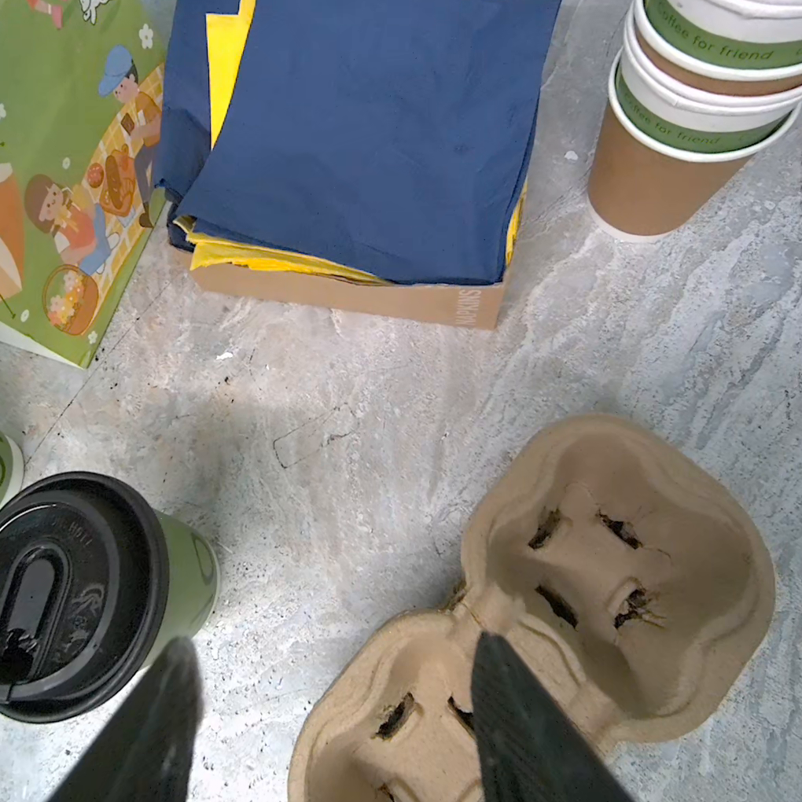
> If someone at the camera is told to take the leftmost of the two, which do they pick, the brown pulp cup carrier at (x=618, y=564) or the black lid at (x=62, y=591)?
the black lid
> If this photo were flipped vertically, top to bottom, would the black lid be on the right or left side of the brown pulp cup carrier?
left
